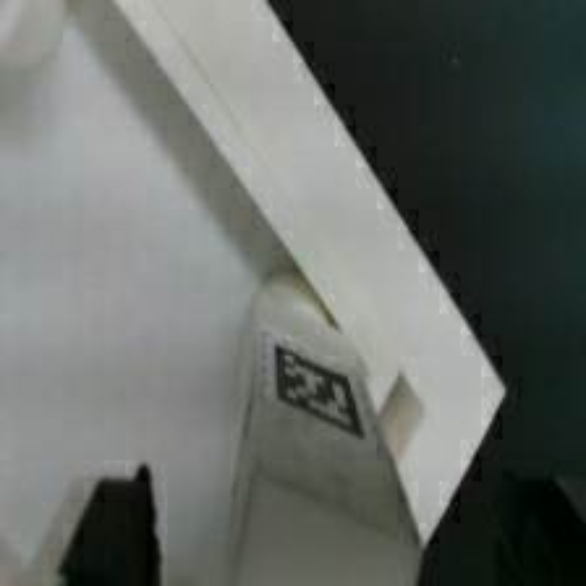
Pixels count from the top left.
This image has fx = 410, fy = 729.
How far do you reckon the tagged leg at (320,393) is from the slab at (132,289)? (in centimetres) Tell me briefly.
approx 8.5 cm
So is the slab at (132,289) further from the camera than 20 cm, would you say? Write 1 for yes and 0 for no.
0
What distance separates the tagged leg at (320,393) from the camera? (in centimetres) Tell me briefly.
9.7 cm.
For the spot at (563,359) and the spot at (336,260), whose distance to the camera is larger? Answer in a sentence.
The spot at (563,359) sits farther back.
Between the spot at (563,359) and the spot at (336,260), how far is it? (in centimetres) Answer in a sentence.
I get 10.5 cm.
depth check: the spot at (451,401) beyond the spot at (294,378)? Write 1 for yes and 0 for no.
1
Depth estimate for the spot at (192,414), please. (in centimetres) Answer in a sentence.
The camera is 15.7 cm from the spot at (192,414).
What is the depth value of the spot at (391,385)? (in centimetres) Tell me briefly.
13.1 cm or so.
